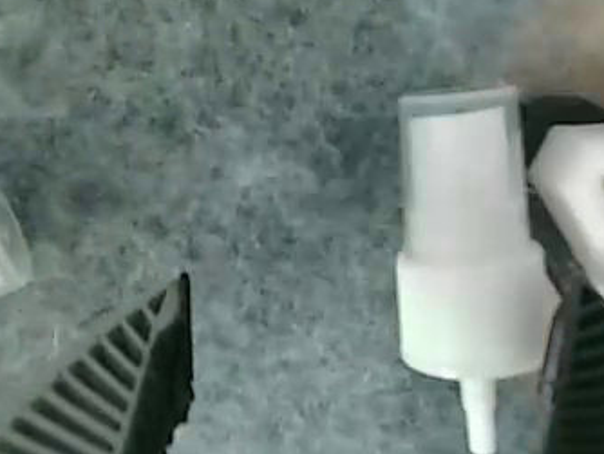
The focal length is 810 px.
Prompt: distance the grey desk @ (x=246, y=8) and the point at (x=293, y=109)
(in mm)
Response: About 18 millimeters, straight-line.

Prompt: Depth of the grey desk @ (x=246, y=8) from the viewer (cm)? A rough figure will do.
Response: Around 13 centimeters.

